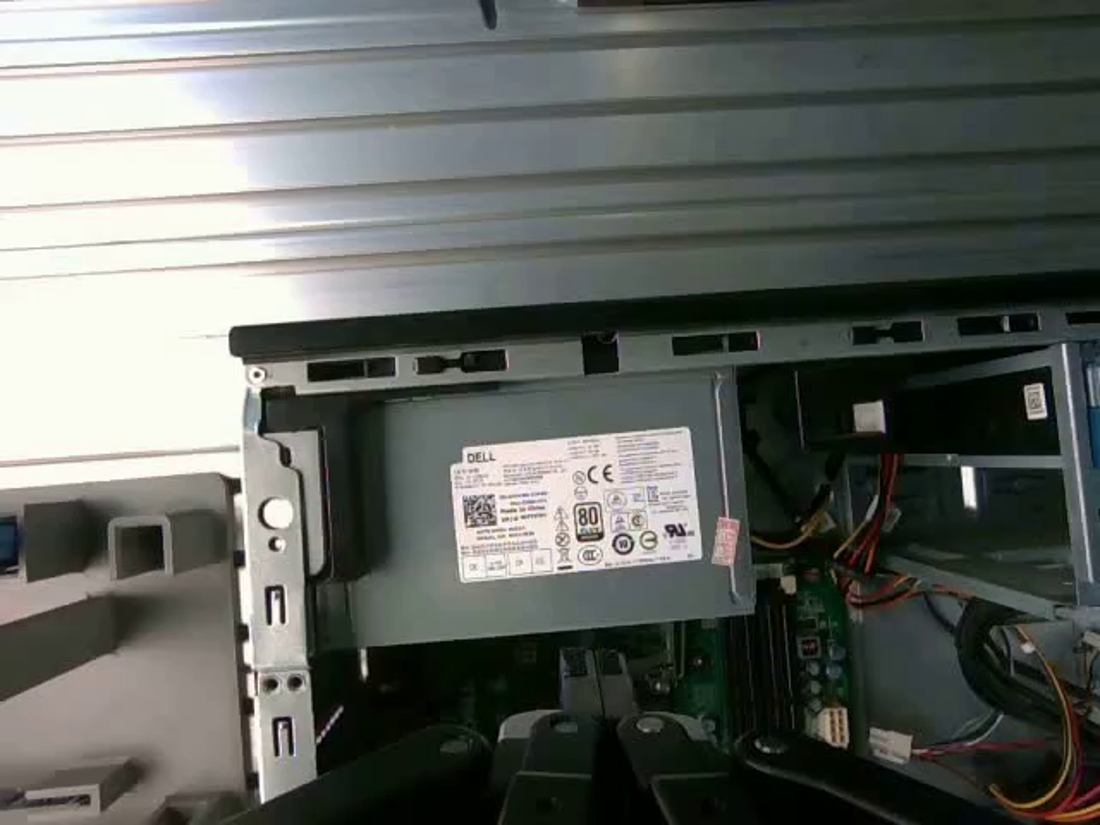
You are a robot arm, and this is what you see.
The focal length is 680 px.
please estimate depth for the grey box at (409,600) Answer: 21.3 cm
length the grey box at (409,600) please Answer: 12.1 cm
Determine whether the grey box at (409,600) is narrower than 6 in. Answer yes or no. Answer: yes
